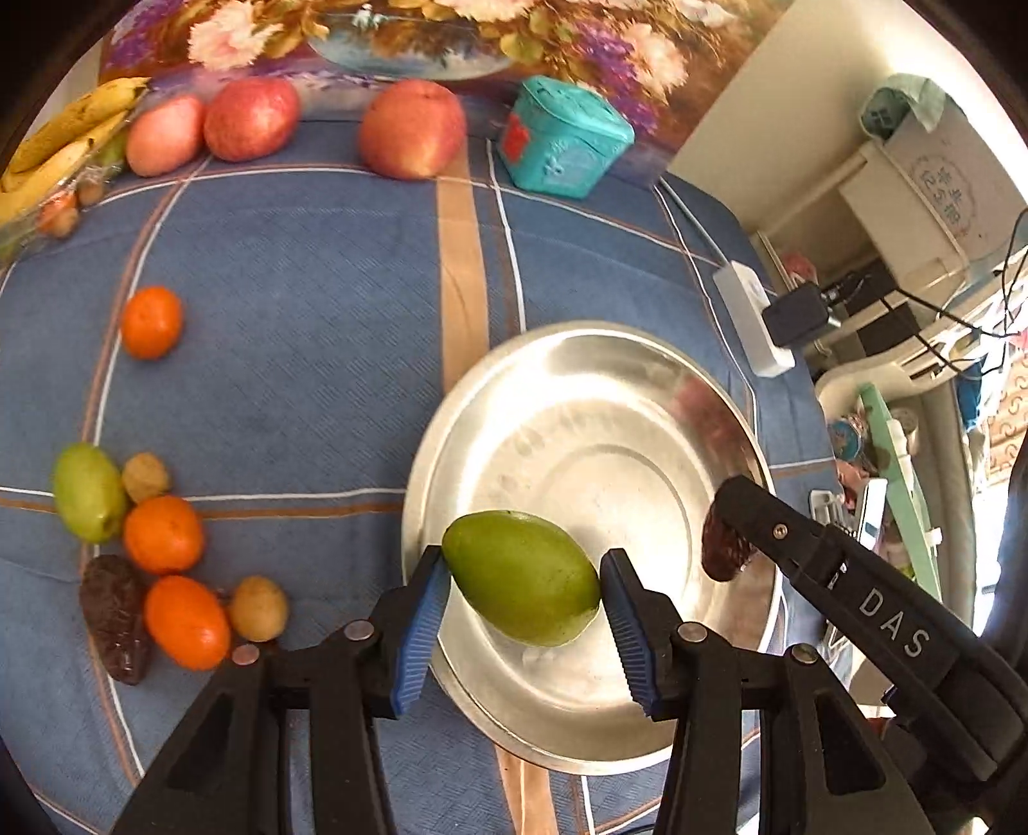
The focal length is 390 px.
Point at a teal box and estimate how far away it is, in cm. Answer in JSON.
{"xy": [562, 140], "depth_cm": 20.8}
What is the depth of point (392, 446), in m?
0.166
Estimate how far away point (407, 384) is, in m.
0.176
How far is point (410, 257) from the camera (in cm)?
19.0
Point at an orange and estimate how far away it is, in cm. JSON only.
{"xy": [205, 641], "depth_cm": 9.3}
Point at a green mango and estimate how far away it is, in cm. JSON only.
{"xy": [515, 566], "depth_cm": 9.9}
